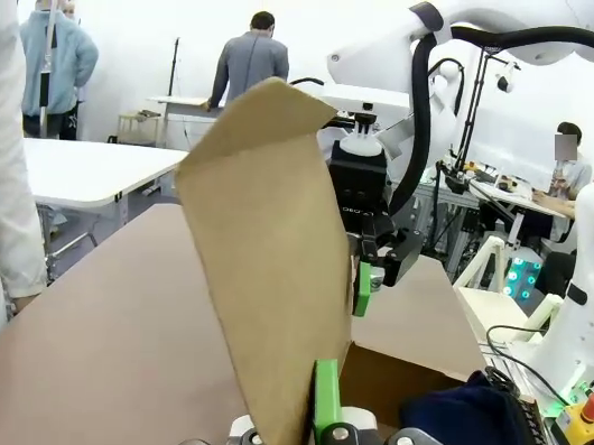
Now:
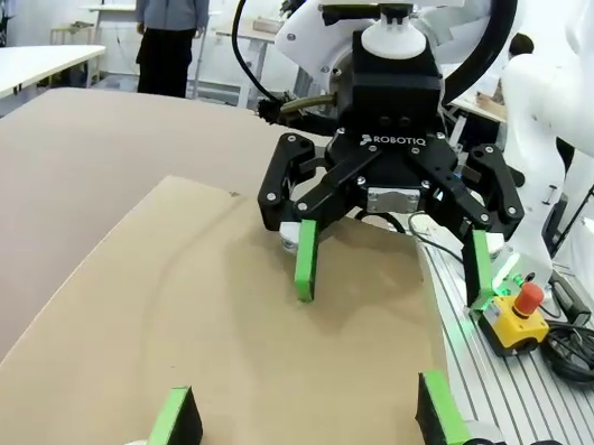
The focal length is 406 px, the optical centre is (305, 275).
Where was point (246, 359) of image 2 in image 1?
out of view
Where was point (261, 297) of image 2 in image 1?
out of view
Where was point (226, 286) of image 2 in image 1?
hidden
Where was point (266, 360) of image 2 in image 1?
out of view
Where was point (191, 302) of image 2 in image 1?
out of view
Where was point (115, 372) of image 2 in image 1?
out of view
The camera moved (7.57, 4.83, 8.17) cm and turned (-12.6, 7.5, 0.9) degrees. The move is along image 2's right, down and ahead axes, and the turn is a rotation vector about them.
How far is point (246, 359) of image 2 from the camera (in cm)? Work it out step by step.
Same point in image 1: out of view, so can't triangulate
Depth by eye ~ 17.2 cm
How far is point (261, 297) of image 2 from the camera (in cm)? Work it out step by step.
Same point in image 1: out of view, so can't triangulate
Depth by eye ~ 20.1 cm
